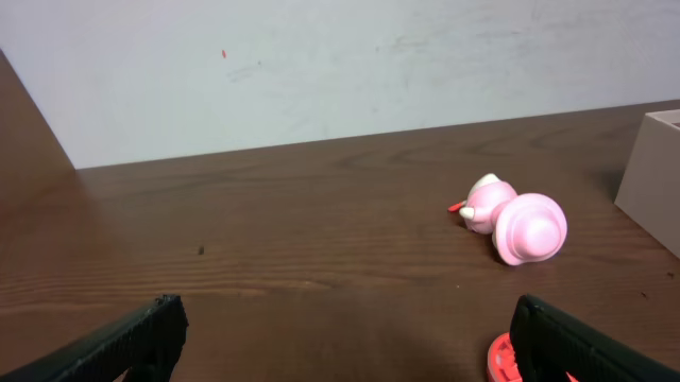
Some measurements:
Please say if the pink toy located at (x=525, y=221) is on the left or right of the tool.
Right
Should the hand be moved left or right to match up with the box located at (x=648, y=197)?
Right
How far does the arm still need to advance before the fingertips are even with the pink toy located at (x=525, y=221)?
Around 18.2 cm
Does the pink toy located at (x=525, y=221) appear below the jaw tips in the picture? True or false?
False
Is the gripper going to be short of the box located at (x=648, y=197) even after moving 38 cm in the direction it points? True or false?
False
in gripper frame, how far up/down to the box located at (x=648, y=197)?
7.4 cm down
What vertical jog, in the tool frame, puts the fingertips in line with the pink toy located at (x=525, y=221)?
7.9 cm down
